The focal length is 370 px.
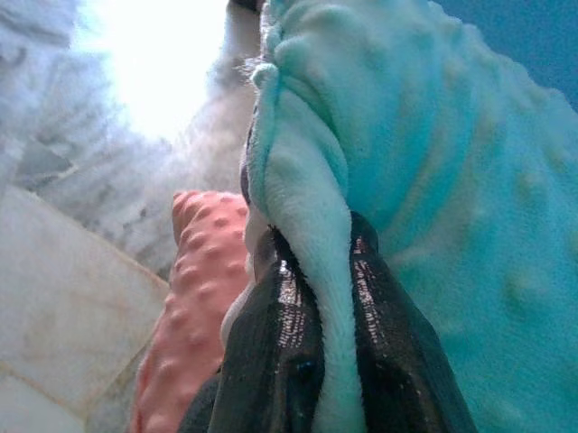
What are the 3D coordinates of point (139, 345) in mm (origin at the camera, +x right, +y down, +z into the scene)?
(-215, 179, 518)

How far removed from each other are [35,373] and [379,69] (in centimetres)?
53.8

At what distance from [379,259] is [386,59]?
6.3 centimetres

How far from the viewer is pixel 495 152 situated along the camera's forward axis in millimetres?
108

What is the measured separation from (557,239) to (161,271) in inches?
23.13

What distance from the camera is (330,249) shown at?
67mm

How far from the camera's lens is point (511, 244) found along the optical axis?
0.096 m

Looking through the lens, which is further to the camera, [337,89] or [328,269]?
[337,89]

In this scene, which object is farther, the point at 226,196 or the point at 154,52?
the point at 154,52

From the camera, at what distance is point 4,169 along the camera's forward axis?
2.016 feet

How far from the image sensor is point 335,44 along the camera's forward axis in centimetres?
10.0

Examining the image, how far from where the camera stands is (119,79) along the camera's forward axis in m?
0.895

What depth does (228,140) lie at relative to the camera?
90.2 cm

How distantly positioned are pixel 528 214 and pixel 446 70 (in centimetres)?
5.0

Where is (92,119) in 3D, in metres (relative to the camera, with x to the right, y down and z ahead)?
(-0.422, -0.212, 0.771)

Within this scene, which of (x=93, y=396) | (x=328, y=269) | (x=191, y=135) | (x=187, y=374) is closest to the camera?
(x=328, y=269)

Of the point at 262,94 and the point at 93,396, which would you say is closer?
the point at 262,94

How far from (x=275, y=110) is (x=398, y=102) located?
0.120 ft

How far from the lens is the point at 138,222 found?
0.648 metres

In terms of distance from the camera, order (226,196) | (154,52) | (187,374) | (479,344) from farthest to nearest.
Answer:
(154,52) > (226,196) > (187,374) > (479,344)

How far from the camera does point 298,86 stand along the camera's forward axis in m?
0.095

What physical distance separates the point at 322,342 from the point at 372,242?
0.026 meters

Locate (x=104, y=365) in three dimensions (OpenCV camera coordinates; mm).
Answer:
(-248, 195, 484)
